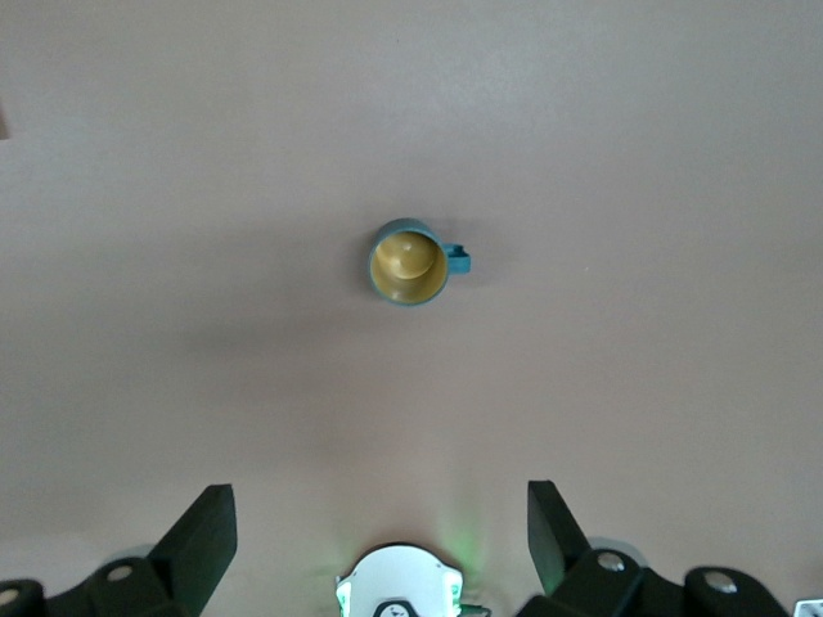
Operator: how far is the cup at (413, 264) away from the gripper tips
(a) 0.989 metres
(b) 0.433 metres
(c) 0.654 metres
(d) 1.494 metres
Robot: b
